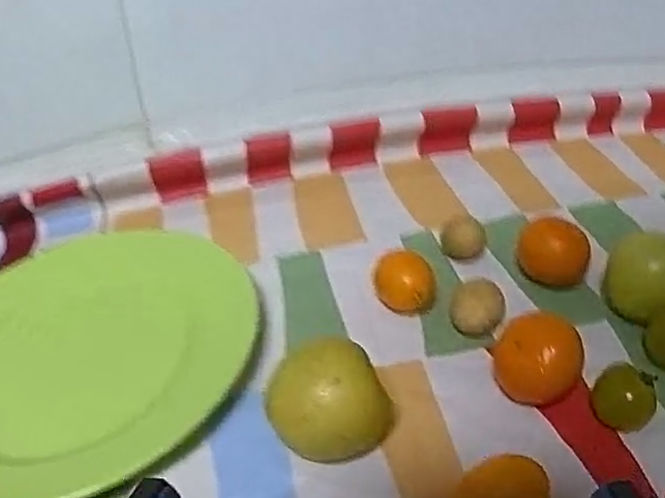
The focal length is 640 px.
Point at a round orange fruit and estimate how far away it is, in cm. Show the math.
Position in the image: (405, 282)
Edges: (404, 249), (404, 313)
Span in pixels = 313 − 249 = 64 px
Actual span ≈ 3.4 cm
Depth = focal length × actual span ÷ span in pixels = 640 × 3.4 ÷ 64 = 34.0 cm
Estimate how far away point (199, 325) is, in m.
0.327
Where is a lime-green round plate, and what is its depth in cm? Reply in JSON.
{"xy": [79, 366], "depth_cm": 31.6}
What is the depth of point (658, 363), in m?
0.287
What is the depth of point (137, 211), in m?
0.457
